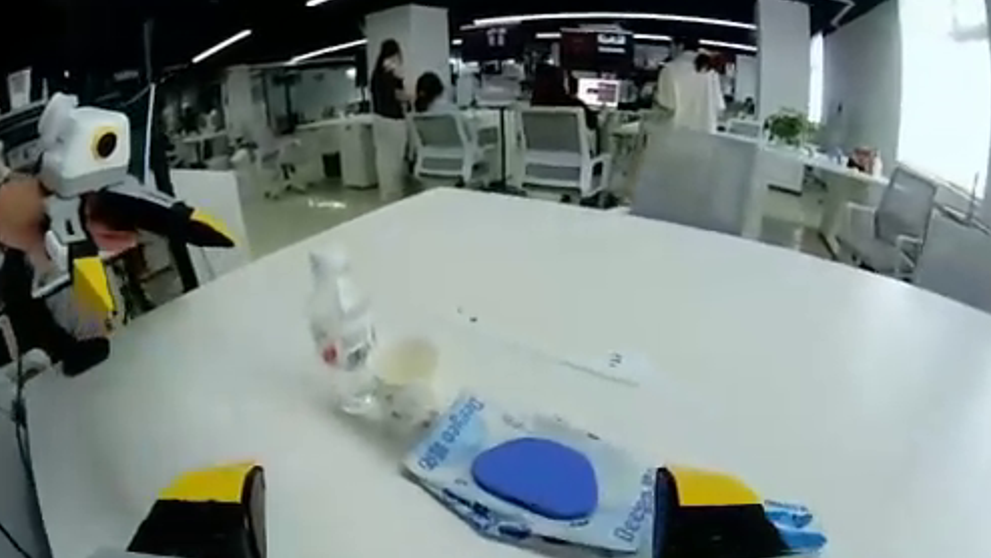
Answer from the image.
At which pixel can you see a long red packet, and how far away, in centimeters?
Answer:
long red packet not found
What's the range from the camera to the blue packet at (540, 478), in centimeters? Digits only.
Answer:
31.9
